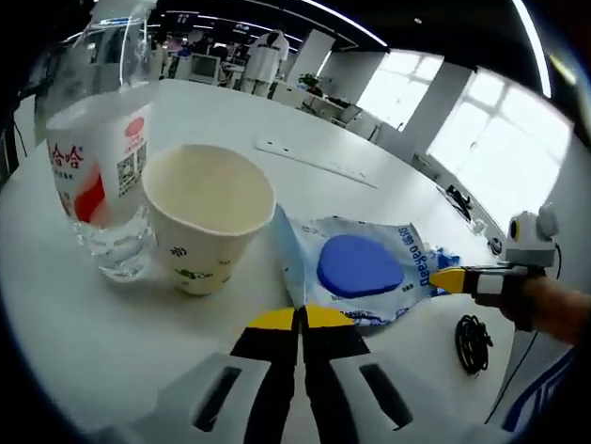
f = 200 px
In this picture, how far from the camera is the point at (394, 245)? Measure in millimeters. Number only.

221

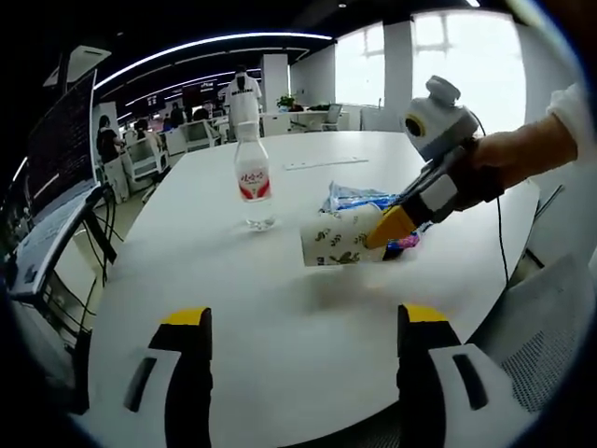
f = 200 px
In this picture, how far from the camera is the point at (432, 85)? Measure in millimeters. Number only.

126

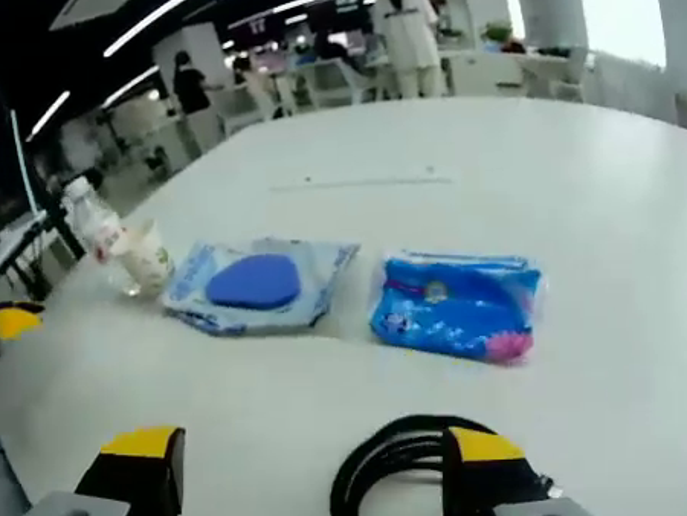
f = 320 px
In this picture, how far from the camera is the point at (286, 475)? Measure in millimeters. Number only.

170

